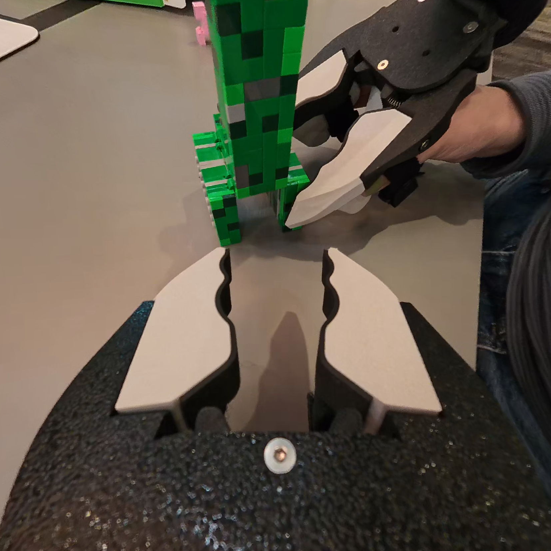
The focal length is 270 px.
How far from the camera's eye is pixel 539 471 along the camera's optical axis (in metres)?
0.220

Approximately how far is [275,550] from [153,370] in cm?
4.6

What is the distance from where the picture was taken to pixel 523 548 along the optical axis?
43 mm

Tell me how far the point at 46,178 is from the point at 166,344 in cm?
24.4

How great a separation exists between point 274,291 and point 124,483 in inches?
5.66

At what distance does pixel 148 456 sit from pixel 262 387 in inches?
4.45

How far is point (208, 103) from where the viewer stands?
28.7cm

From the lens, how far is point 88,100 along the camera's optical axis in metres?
0.281

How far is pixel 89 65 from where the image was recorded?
313 mm

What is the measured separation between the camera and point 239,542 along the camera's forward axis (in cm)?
4.1

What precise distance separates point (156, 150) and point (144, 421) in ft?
0.837

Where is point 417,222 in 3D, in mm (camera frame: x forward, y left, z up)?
(220, -119, 45)

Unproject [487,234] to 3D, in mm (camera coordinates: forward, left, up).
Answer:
(256, -205, 40)

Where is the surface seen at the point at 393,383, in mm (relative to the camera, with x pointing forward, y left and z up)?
(67, -29, -27)

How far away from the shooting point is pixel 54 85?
0.954 ft

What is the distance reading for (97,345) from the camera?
16.5 cm

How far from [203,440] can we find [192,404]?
0.014 m

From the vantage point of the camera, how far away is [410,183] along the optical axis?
18.4cm
